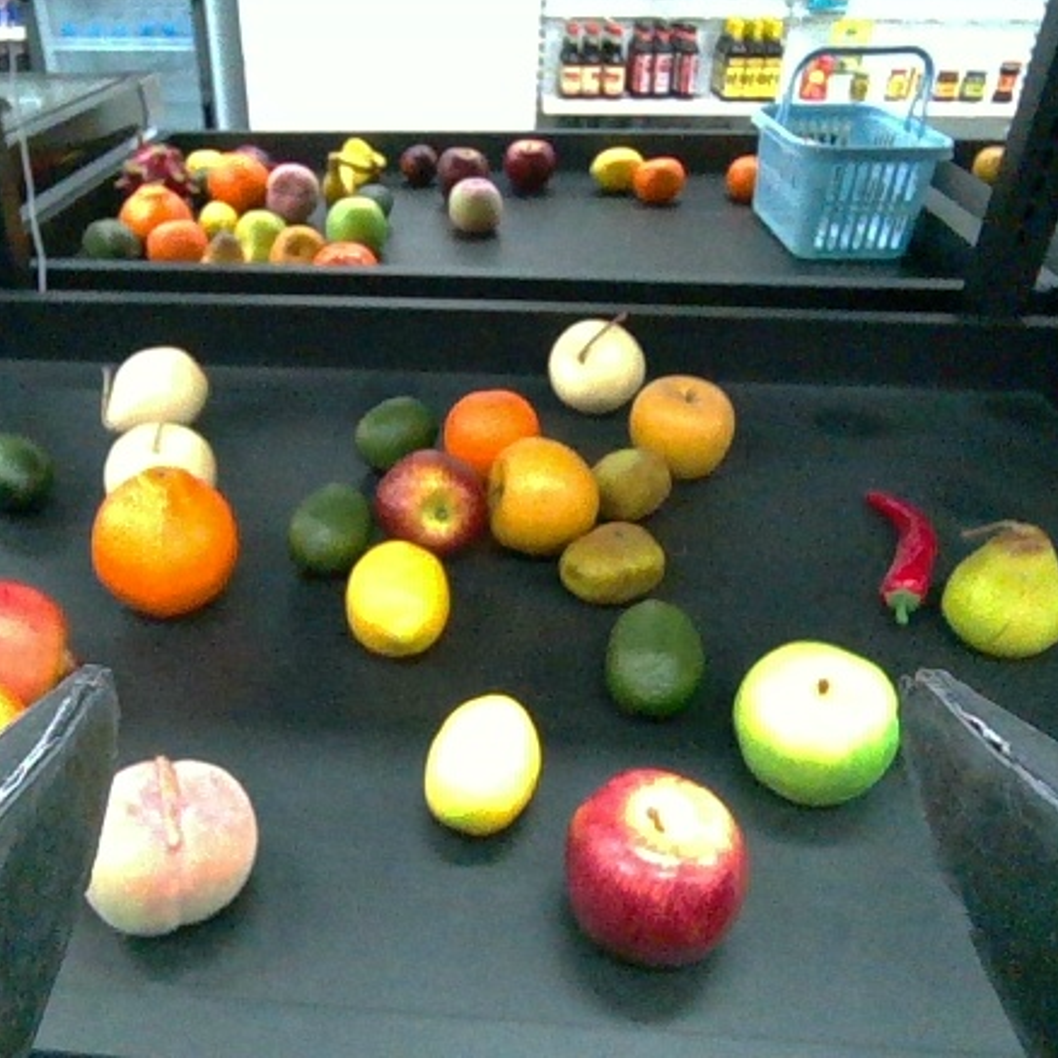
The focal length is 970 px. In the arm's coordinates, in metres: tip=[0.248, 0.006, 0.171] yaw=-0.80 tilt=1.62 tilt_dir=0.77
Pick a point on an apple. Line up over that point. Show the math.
Apple: pixel (655, 868)
Going straight down, the gripper lands: below the picture
Error right in the picture ≈ 0.085 m
Error up in the picture ≈ 0.218 m
Picture right, in the arm's axes = (cos(yaw), sin(yaw)) = (cos(-0.80), sin(-0.80)) = (0.697, -0.717)
Picture up, in the arm's axes = (-sin(yaw), cos(yaw)) = (0.717, 0.697)
Move = error right * picture right + error up * picture up = 0.085 * (0.697, -0.717) + 0.218 * (0.717, 0.697) = (0.216, 0.091) m
New position = tip + move = (0.248, 0.006) + (0.216, 0.091) = (0.464, 0.097) m
Distance to move = sqrt(0.216^2 + 0.091^2) = 0.234 m
Lined up before moving (within 0.02 m)? 0.234 >= 0.02, so no
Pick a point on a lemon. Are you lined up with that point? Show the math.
Lemon: pixel (484, 766)
Going straight down, the gripper lands: below the picture
Error right in the picture ≈ 0.015 m
Error up in the picture ≈ 0.304 m
Picture right, in the arm's axes = (cos(yaw), sin(yaw)) = (cos(-0.80), sin(-0.80)) = (0.697, -0.717)
Picture up, in the arm's axes = (-sin(yaw), cos(yaw)) = (0.717, 0.697)
Move = error right * picture right + error up * picture up = 0.015 * (0.697, -0.717) + 0.304 * (0.717, 0.697) = (0.228, 0.201) m
New position = tip + move = (0.248, 0.006) + (0.228, 0.201) = (0.476, 0.207) m
Distance to move = sqrt(0.228^2 + 0.201^2) = 0.304 m
Lined up (within 0.02 m)? 0.304 >= 0.02, so no
